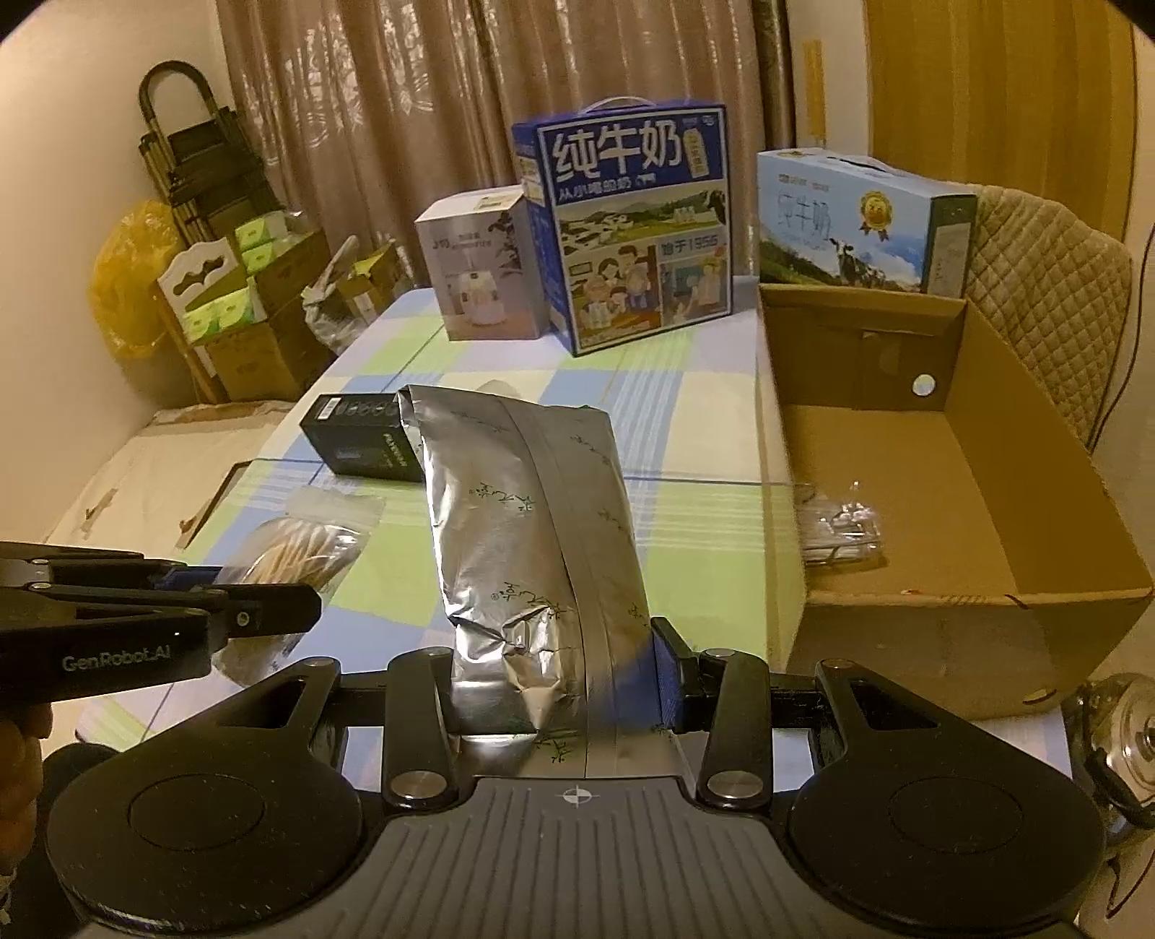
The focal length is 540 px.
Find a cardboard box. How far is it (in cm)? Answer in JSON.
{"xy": [839, 219], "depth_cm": 52.9}
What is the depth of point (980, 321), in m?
0.356
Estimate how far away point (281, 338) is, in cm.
118.3
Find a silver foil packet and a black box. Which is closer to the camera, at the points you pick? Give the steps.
Silver foil packet: at (539, 572), depth ≈ 12.3 cm
Black box: at (354, 432), depth ≈ 46.9 cm
Comparison: 12.3 < 46.9
Closer: silver foil packet
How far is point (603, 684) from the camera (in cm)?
11.4
